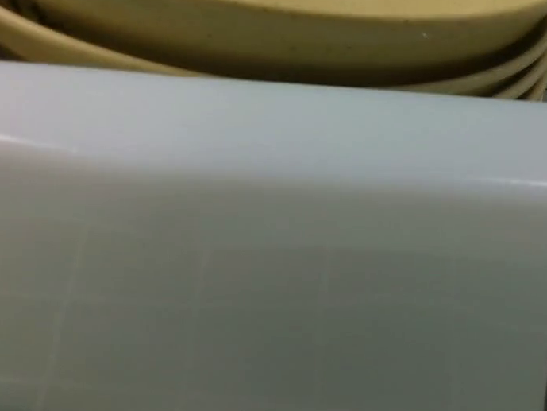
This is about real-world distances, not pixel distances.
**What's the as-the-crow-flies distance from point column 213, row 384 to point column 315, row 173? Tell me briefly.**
roughly 9.7cm

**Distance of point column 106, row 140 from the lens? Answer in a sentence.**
I'd say 13.3cm.

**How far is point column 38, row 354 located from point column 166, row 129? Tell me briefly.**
Somewhere around 9.5cm.

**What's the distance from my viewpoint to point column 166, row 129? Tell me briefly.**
13.4cm, roughly.

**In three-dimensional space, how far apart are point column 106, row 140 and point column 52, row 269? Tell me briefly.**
Around 4.3cm, point to point.

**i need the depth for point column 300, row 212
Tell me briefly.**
Depth: 13.3cm.

